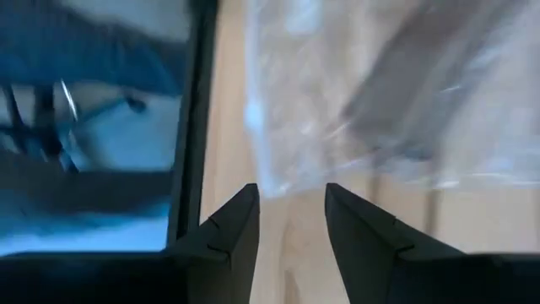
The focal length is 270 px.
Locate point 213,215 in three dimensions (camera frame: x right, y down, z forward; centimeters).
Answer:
(-1.5, 1.8, 7.5)

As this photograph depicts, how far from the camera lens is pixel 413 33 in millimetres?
167

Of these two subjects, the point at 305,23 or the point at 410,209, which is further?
the point at 305,23

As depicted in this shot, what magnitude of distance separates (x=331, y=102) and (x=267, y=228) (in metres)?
0.086

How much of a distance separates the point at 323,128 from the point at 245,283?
113 mm

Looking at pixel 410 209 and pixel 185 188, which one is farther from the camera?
pixel 185 188

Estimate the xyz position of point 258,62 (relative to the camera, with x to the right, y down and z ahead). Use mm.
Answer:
(-7, -58, 179)

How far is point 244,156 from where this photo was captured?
0.568 ft

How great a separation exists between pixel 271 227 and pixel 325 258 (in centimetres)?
3.6

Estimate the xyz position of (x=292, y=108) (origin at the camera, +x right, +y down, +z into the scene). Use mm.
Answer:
(14, -27, 172)

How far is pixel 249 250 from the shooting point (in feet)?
0.252

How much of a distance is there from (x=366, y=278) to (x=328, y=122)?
0.108 m

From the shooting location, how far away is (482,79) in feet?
0.516

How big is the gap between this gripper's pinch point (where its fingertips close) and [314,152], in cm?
6.3

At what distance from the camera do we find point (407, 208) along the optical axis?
6.10 inches

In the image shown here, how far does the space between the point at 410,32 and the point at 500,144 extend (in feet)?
0.271

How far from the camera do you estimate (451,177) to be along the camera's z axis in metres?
0.153

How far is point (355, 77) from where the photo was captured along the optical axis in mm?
169

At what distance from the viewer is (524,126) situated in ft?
0.496

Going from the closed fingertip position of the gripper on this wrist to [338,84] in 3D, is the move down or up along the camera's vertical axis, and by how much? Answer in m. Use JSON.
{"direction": "up", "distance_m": 0.059}

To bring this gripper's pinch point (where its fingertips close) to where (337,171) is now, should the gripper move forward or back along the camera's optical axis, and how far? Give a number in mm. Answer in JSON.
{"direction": "forward", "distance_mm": 54}

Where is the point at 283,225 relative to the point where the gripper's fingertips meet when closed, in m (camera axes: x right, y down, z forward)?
(-0.002, 0.026, 0.055)

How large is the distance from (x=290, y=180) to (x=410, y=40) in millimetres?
112

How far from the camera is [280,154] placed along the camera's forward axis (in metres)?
0.170
